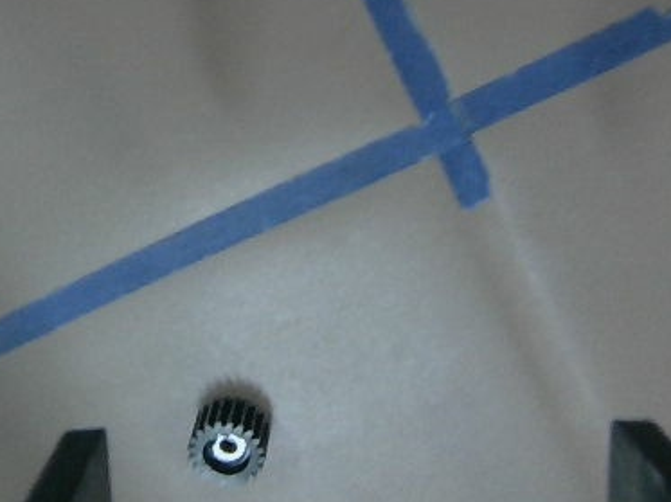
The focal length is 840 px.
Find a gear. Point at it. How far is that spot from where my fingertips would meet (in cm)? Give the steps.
Where the fingertips would meet: at (353, 447), depth ≈ 16.0 cm
Gear: at (229, 434), depth ≈ 23.3 cm
Forward = object depth − fingertip depth = 23.3 − 16.0 = 7.3 cm
Right of the fingertips ≈ -2.9 cm
Down from the fingertips ≈ 2.3 cm
Total distance = √(forward² + right² + down²) = √(7.3² + (-2.9)² + 2.3²) = 8.2 cm
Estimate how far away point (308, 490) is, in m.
0.244
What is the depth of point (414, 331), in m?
0.226
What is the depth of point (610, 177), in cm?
20.9
